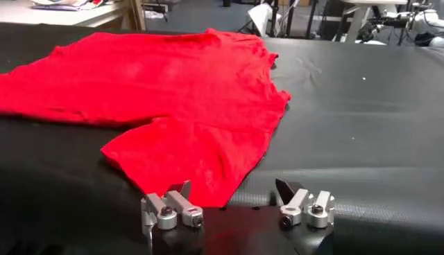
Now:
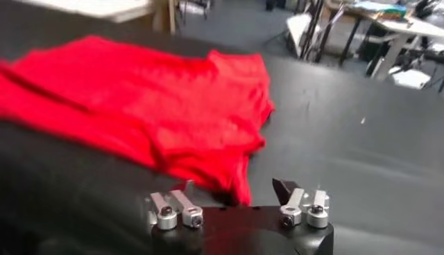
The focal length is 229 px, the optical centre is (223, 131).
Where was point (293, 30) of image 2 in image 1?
[256, 20]
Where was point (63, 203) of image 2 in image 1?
[109, 196]
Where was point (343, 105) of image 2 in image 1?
[341, 66]
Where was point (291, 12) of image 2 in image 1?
[250, 5]
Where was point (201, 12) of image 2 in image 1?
[161, 15]
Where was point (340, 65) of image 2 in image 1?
hidden
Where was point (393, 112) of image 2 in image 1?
[385, 65]
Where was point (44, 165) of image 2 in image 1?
[74, 163]
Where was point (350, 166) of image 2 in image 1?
[370, 114]
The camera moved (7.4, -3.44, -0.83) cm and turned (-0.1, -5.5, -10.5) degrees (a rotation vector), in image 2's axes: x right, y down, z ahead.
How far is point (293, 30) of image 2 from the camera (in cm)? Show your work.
In image 1: (256, 20)
Lens distortion: small
Without the rotation = (256, 20) rotated by (0.1, 5.5, 10.5) degrees = (299, 27)
Shift in x = 299 - 293 = 6 px, too small to triangulate
Depth ≈ 288.8 cm
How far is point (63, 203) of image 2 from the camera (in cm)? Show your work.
In image 1: (109, 196)
Lens distortion: small
Without the rotation = (109, 196) rotated by (0.1, 5.5, 10.5) degrees = (126, 174)
Shift in x = 126 - 63 = 63 px
Pixels from centre = 126 - 223 = -97 px
Depth = (focal length × move right - pixels from centre × move ahead) / shift = (229 × 7.4 - (-97) × (-0.83)) / 63 = (1694.6 - 80.51) / 63 = 1614.09 / 63 = 25.6 cm
